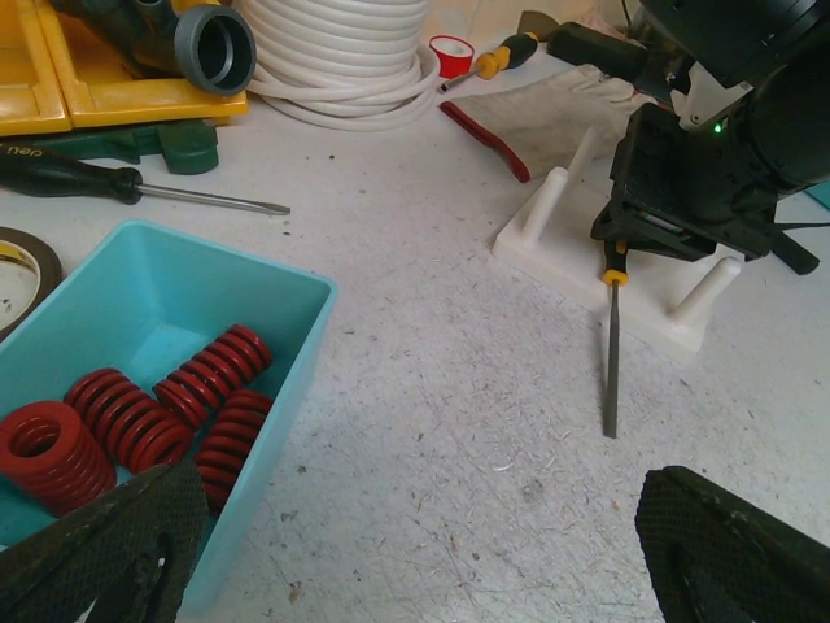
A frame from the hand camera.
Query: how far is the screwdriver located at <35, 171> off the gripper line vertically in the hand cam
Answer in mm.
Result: up by 19 millimeters
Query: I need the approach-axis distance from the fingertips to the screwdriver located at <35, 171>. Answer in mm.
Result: 247 millimeters
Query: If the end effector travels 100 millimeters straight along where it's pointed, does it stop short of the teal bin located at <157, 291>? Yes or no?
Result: yes
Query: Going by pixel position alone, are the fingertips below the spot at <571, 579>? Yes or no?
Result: no
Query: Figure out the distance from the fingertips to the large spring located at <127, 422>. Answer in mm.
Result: 179 millimeters
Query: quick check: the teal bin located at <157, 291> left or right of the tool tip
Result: left
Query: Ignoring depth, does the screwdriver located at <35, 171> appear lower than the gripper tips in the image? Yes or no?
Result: no
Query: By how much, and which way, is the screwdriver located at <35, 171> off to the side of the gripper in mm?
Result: left by 247 millimeters
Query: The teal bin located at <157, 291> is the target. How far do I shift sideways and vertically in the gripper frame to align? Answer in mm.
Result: left by 144 millimeters, down by 31 millimeters
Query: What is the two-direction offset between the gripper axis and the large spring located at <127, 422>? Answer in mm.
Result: left by 131 millimeters, down by 64 millimeters
